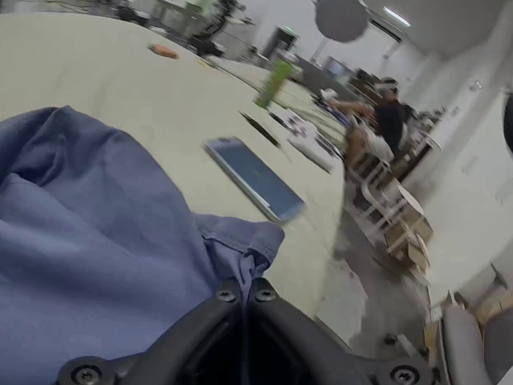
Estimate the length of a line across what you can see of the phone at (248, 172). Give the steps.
Physical size ≈ 15.0 cm
Opposite edges: (216, 139), (293, 217)
Size in the image = √((293 - 216)² + (217 - 139)²) = 110 px
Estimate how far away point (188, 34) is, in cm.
451.0
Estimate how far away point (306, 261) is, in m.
0.238
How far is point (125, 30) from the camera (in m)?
0.678
